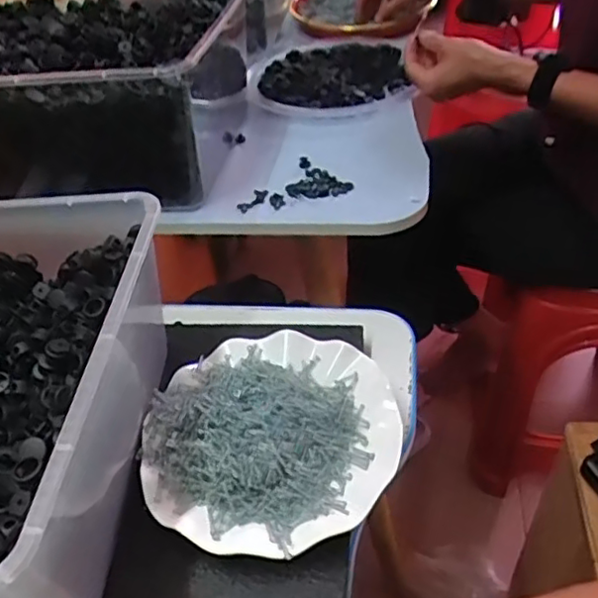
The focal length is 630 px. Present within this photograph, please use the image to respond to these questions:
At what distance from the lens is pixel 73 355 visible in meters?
0.43

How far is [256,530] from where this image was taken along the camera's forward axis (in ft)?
1.33

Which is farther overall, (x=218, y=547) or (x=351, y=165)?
(x=351, y=165)

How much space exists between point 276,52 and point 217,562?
0.75 meters

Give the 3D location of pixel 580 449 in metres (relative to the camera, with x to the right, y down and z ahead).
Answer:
(0.302, 0.162, 0.673)

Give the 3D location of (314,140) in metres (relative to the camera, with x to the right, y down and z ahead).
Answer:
(0.017, -0.177, 0.707)

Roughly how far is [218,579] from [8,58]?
523mm

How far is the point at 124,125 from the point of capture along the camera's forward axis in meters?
0.58

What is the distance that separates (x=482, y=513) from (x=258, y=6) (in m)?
0.91

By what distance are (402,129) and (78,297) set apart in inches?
16.19

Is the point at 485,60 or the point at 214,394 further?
the point at 485,60

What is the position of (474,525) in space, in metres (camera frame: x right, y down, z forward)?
(0.307, 0.396, 1.096)

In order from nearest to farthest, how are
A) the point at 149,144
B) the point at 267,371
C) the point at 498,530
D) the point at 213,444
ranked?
the point at 213,444
the point at 267,371
the point at 149,144
the point at 498,530

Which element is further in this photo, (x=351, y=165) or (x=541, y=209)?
(x=541, y=209)

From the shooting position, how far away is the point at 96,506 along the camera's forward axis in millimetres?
417

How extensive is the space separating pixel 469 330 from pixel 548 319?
223 millimetres

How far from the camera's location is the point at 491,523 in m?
1.11

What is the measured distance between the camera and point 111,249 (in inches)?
19.38

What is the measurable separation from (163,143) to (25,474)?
0.34 m

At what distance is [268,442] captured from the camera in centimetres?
44.1

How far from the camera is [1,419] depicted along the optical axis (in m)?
0.46

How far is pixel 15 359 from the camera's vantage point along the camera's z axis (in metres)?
0.48

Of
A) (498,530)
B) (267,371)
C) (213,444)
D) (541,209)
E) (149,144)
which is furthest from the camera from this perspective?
(498,530)
